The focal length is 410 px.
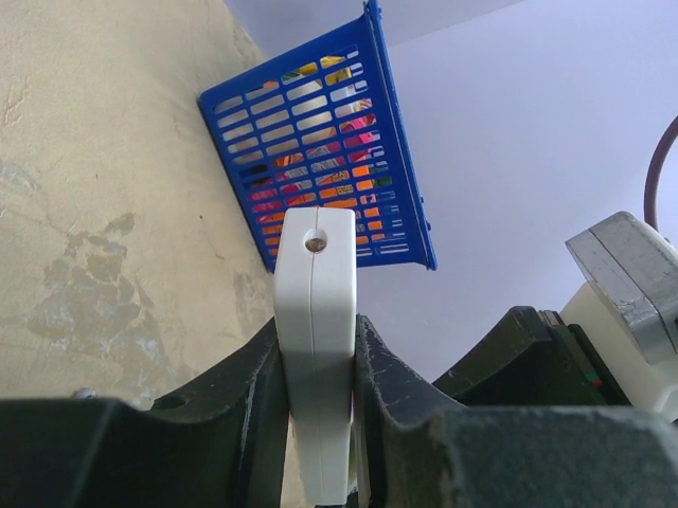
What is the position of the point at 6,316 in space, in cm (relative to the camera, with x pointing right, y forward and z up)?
(-16.5, 19.9, -2.9)

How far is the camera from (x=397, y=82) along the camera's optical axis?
84.6 centimetres

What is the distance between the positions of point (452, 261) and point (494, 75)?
376mm

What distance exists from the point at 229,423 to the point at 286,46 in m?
0.806

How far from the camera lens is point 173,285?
33.3 centimetres

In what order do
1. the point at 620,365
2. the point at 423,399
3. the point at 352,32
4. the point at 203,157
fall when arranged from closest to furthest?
1. the point at 423,399
2. the point at 620,365
3. the point at 352,32
4. the point at 203,157

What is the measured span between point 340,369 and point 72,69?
29.4cm

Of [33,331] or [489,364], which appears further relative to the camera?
[33,331]

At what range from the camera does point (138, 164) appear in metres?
0.323

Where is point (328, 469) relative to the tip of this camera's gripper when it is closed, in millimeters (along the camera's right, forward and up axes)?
(2, 9, -57)

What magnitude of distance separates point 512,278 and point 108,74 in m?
0.706

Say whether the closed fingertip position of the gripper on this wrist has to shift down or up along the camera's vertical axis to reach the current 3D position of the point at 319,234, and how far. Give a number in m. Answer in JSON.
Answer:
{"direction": "up", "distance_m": 0.030}

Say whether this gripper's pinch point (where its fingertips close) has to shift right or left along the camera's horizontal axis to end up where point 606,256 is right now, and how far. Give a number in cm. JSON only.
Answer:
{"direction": "right", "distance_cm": 9.8}

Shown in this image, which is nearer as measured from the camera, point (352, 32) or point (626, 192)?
point (352, 32)

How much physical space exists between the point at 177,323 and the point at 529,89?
0.770 metres

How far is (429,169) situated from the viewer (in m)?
0.822

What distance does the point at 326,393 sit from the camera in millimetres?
118

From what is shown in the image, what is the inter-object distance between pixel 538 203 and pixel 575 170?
3.52 inches

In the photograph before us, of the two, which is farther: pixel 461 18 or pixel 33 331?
pixel 461 18

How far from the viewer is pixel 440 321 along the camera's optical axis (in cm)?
80.4

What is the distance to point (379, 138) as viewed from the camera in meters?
0.419

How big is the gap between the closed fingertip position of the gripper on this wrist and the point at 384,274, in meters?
0.688

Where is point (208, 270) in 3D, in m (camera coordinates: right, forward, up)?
(-0.130, 0.390, -0.012)

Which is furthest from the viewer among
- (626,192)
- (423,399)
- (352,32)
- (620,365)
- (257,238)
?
(626,192)

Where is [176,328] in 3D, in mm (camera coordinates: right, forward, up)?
(-133, 323, -56)

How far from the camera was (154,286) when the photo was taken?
0.309 metres

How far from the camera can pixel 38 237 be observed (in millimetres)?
225
